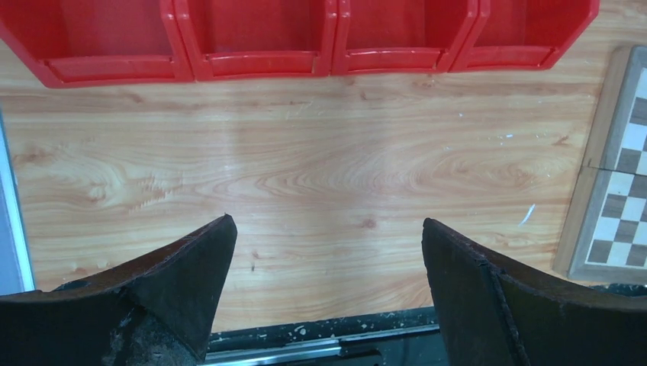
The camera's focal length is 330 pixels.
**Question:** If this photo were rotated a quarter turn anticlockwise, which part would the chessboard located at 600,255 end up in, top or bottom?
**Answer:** top

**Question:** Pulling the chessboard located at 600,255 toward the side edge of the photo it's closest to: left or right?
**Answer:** right

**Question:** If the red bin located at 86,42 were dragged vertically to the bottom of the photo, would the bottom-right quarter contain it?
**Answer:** no

